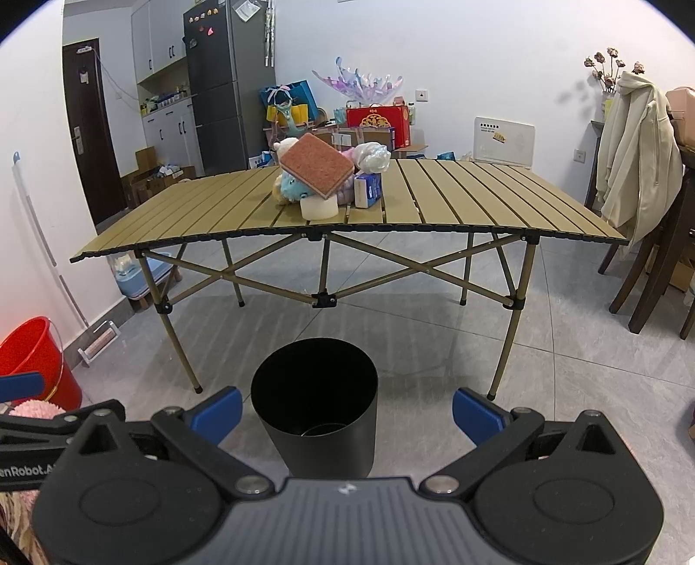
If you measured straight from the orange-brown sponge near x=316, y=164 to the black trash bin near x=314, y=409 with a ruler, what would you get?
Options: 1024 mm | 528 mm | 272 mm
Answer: 528 mm
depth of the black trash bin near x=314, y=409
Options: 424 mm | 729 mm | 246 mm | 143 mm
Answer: 729 mm
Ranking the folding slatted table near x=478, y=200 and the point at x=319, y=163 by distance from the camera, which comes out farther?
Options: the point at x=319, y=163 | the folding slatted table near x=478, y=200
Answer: the folding slatted table near x=478, y=200
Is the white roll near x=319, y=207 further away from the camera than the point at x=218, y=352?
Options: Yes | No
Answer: No
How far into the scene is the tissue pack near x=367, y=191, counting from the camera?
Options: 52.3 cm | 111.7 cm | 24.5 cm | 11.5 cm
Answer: 52.3 cm
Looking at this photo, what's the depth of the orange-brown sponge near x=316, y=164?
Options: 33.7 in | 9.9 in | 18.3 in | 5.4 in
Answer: 18.3 in
